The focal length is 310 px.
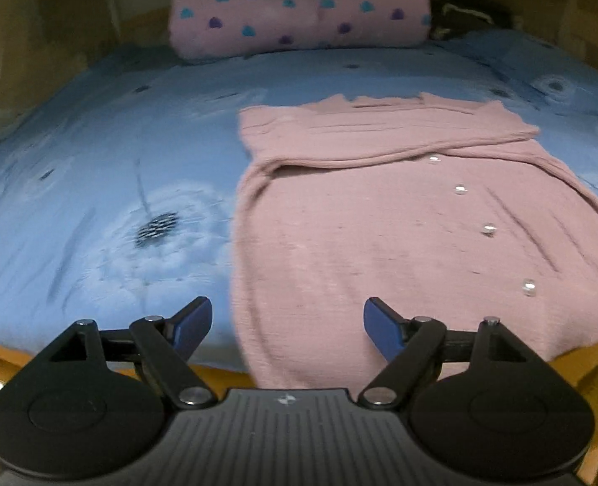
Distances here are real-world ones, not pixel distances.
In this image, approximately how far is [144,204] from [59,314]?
0.162 m

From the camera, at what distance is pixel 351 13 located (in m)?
0.737

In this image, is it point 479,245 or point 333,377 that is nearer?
point 333,377

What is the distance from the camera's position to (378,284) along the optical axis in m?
0.204

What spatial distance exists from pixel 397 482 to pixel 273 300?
162 millimetres

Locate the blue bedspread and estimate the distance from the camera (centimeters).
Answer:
[80,184], 38.0 centimeters

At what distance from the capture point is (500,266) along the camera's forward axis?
0.201 metres

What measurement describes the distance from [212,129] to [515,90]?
26.75 inches

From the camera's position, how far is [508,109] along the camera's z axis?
1.501 feet

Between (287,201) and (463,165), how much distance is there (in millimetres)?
210

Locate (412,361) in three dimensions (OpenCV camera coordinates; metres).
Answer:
(0.030, 0.031, 0.075)

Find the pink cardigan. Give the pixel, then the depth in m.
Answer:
(373,238), 0.238 m

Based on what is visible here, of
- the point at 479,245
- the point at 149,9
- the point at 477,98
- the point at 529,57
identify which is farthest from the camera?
the point at 149,9

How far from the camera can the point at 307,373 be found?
0.533ft

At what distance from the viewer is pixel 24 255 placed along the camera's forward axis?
26.3 centimetres

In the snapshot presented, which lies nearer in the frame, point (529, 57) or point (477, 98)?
point (477, 98)

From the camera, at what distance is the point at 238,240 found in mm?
234

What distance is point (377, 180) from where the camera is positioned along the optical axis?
303mm

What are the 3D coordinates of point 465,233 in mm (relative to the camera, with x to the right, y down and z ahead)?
(138, -7, 233)
